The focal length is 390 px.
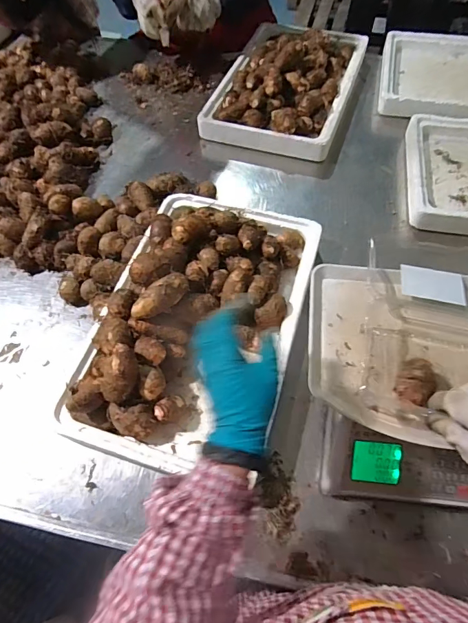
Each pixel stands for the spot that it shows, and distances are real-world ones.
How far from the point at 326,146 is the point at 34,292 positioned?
658 mm

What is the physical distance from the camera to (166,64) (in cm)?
105.1

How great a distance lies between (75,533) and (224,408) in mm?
325

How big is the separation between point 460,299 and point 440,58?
88.2cm

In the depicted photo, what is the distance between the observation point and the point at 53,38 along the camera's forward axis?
3.700 feet

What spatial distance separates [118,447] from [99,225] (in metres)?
0.420

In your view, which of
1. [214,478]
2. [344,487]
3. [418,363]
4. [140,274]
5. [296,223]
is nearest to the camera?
[214,478]

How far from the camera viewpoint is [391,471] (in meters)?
0.485

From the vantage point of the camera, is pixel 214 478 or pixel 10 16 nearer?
pixel 214 478

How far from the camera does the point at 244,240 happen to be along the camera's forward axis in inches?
24.49

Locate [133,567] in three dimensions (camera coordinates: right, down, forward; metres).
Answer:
(-0.077, 0.195, 0.295)

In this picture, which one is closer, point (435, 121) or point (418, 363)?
point (418, 363)

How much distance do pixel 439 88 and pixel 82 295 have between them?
0.975 meters

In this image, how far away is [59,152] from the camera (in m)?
0.793

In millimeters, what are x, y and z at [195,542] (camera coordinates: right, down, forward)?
(-30, 178, 298)

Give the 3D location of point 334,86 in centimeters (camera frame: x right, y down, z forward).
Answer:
(24.1, -53.6, 92.7)

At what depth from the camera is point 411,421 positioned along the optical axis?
0.442 meters

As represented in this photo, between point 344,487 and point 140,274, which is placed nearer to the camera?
point 344,487

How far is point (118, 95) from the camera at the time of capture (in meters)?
1.016

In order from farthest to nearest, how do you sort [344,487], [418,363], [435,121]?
[435,121]
[344,487]
[418,363]

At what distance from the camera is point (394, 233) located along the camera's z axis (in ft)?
2.462

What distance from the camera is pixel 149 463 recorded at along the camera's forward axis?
491mm

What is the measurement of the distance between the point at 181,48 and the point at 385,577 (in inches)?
50.36
